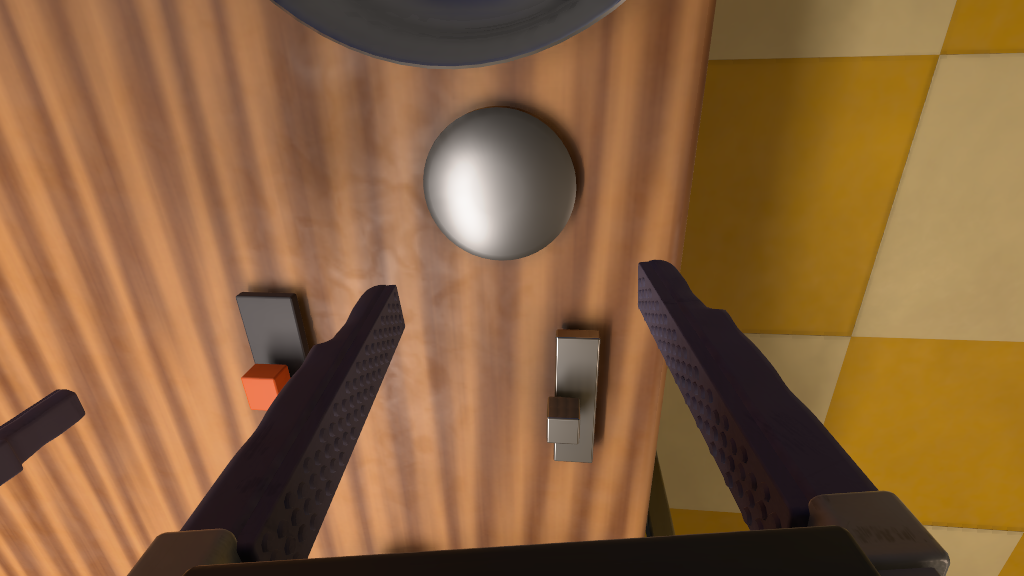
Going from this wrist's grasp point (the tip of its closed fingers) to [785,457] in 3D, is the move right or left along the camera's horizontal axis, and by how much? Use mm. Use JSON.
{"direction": "right", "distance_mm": 42}

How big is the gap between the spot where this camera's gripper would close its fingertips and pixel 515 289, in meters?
0.23

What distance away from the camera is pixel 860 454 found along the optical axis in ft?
4.98

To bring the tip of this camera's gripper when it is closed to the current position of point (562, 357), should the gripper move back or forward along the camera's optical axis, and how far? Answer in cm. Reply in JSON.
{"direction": "forward", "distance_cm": 22.5}

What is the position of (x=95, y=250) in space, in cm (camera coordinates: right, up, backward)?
(-35.8, 3.2, -42.1)

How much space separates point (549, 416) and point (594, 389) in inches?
1.90

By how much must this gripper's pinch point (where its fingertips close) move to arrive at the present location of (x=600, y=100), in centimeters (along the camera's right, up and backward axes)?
(5.7, 12.8, -16.2)

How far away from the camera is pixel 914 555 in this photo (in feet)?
0.20

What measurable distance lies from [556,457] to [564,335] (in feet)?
0.41

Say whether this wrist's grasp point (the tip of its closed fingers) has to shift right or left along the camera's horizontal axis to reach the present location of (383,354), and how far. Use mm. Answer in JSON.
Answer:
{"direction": "left", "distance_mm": 40}

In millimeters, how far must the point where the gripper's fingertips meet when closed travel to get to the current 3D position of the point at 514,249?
200

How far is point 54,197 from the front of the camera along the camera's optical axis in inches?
15.89

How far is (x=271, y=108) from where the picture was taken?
0.35 meters

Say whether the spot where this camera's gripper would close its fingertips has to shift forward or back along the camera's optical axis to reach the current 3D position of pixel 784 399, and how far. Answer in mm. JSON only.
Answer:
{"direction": "back", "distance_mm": 75}

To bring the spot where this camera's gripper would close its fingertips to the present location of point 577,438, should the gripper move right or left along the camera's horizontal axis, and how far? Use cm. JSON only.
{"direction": "right", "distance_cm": 4.9}

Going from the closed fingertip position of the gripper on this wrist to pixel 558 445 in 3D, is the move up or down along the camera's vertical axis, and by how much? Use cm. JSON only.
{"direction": "down", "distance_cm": 13.6}

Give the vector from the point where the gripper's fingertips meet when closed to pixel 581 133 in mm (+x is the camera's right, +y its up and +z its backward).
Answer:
(46, 110, -172)

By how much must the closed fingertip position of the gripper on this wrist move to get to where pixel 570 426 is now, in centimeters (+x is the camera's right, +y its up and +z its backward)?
(4.3, -10.5, -21.1)

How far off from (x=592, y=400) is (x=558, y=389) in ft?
0.10

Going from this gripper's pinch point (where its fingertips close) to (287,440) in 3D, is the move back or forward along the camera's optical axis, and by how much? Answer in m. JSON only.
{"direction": "back", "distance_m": 0.071}
